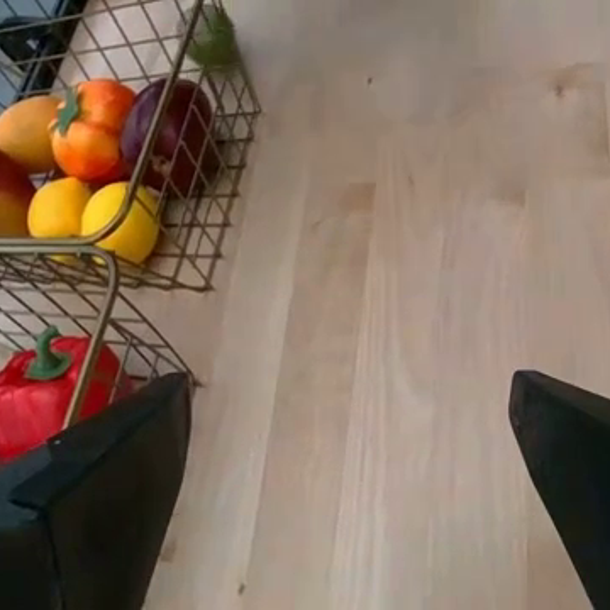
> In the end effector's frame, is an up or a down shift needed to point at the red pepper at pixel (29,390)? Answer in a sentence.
In the tool frame, pointing straight at the red pepper at pixel (29,390) requires the gripper to move down.
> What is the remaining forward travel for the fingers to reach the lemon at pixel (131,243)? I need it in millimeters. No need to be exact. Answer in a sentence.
In the pointing direction, the distance still to close between the jaws and the lemon at pixel (131,243) is 273 millimeters.
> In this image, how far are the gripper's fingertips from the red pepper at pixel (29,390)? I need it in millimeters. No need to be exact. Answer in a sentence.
From the fingertips, the distance to the red pepper at pixel (29,390) comes to 249 millimeters.
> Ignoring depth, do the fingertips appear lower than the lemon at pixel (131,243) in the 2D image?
Yes.
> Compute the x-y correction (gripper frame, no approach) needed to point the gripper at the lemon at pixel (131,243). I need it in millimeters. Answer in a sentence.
To line the gripper up with the lemon at pixel (131,243) in its own frame, it should move 127 millimeters left and 30 millimeters down.
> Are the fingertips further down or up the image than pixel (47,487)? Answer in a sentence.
In the image, the fingertips appear further up.
